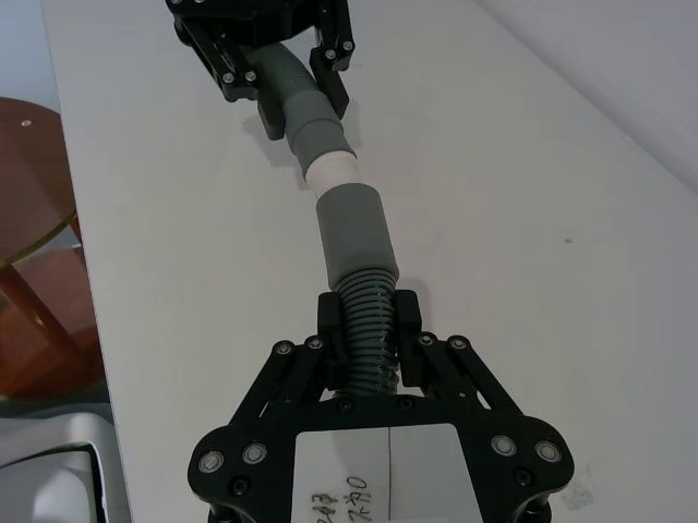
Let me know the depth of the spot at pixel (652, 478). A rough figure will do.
9 in.
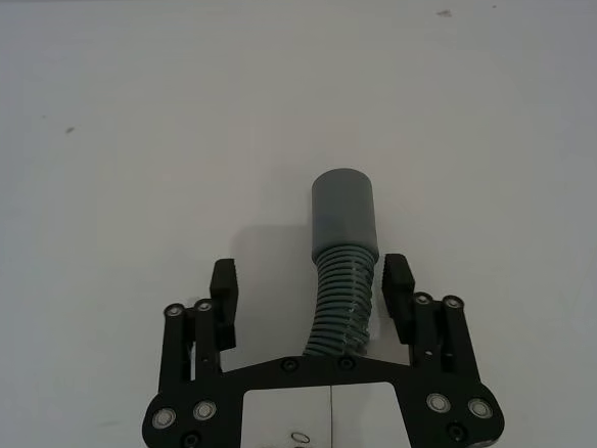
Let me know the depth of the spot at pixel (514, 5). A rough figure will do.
11 in.
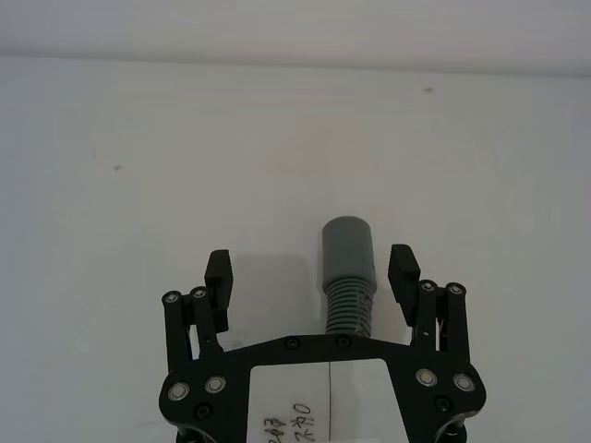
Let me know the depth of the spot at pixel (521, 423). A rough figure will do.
7 in.
